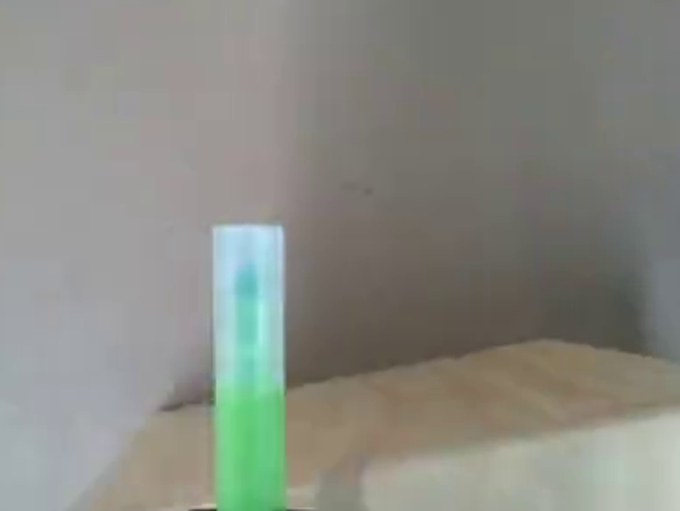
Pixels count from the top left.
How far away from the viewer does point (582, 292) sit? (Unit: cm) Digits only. 45.2
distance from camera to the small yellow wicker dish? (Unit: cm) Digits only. not found
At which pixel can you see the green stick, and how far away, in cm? (246, 406), 14.2 cm
